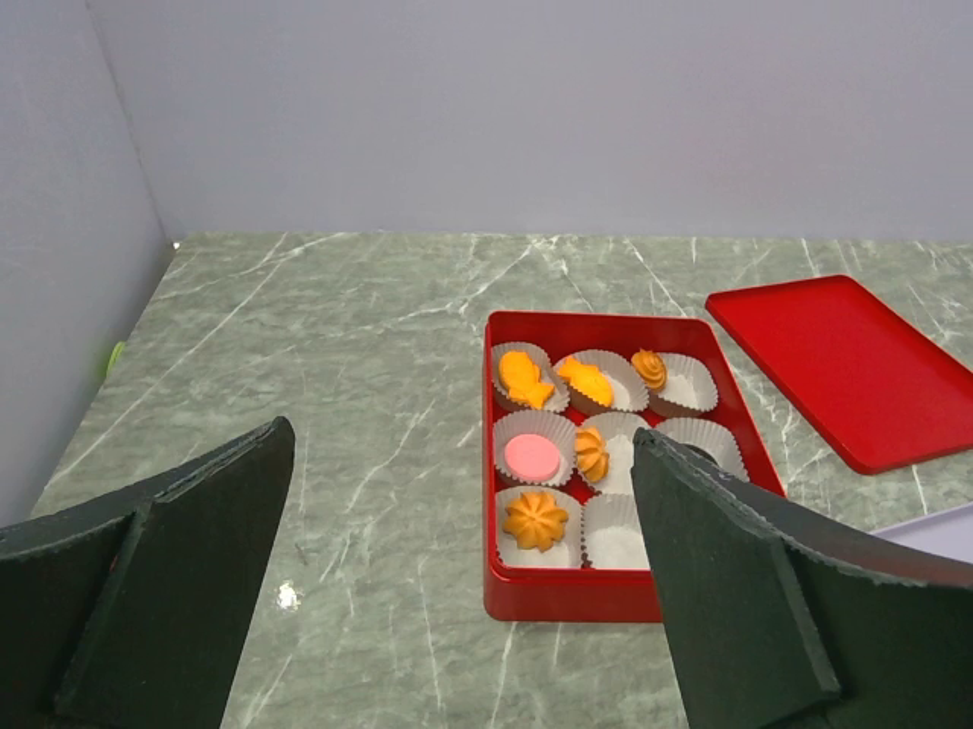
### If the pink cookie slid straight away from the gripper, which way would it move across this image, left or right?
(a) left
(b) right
b

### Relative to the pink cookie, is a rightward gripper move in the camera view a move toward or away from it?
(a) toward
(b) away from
a

